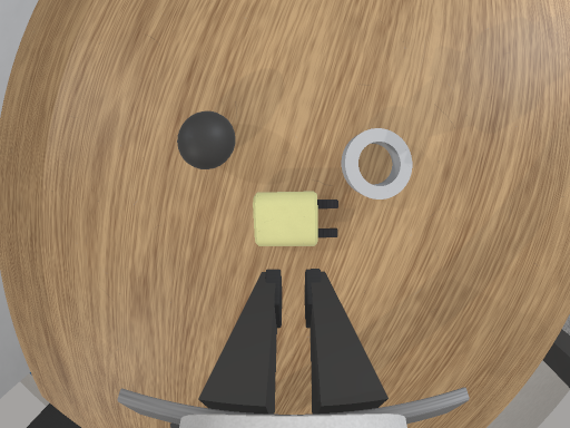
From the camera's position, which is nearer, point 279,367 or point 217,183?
point 217,183

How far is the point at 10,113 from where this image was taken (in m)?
0.207

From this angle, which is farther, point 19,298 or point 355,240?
point 19,298

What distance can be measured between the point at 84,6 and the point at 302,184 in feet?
1.151

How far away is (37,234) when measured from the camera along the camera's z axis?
0.235 meters

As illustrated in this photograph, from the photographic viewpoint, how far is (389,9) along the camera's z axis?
0.537ft

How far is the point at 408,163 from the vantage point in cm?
17.1

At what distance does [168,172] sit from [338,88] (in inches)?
6.15

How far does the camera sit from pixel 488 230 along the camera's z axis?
0.631 ft

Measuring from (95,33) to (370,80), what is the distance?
29.3 cm

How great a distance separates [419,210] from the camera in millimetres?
195

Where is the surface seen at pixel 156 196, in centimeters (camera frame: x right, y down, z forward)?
(-11.4, -1.5, 21.0)

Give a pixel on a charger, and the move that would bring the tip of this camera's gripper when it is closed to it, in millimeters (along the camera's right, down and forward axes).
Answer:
(290, 219), offset (-1, -30, 58)

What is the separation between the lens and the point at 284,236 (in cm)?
18.6

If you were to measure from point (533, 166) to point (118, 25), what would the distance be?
0.455 meters

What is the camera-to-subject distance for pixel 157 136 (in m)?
0.200

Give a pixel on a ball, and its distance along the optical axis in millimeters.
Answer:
[206,139], 157 millimeters

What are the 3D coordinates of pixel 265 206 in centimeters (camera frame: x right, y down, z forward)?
(-1.4, -0.5, 18.3)

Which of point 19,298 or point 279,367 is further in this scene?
point 19,298
